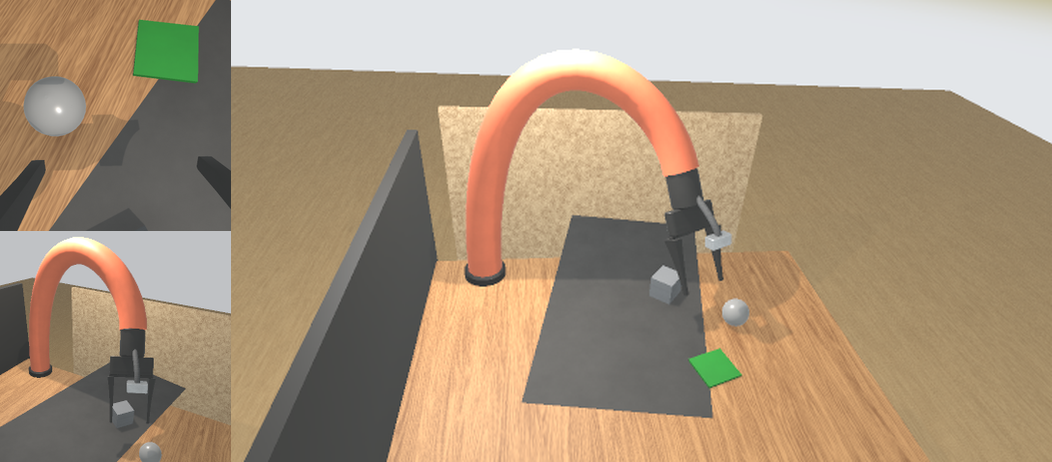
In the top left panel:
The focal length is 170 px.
Order the ball located at column 54, row 106 and the tile located at column 166, row 51 by distance to the camera: which is closest?
The ball.
Looking at this photo, what's the depth of point column 127, row 187?
7.0in.
At what distance from the camera does point column 61, row 45 appear?
8.2in.
how far is it point column 151, row 34 to the tile located at column 166, row 51
1.2in.
If I'm looking through this camera, how far away is point column 103, row 162?
7.1in.
how far away is point column 43, row 11 from the camera in this shot
8.5in.
Distance from camera to point column 15, row 112: does it exceed 3in? (Y/N)
Y.
